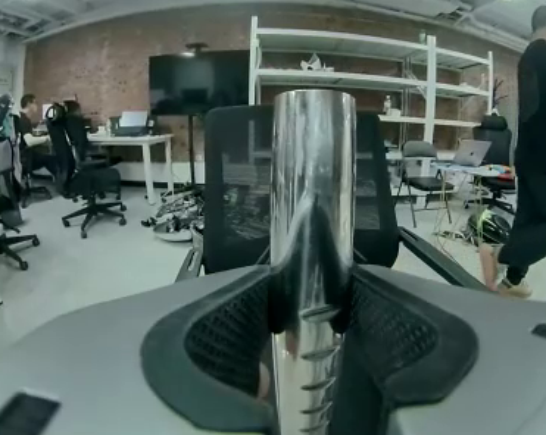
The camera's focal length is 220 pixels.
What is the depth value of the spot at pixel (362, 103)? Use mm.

approx. 2663 millimetres

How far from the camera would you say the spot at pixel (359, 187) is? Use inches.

approx. 22.1 inches

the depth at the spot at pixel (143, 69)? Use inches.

approx. 105.6 inches

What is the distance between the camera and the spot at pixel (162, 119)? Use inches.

approx. 115.3 inches

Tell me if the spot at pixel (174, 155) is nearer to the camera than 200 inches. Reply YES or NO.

YES

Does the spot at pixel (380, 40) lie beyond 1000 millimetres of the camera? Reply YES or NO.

YES

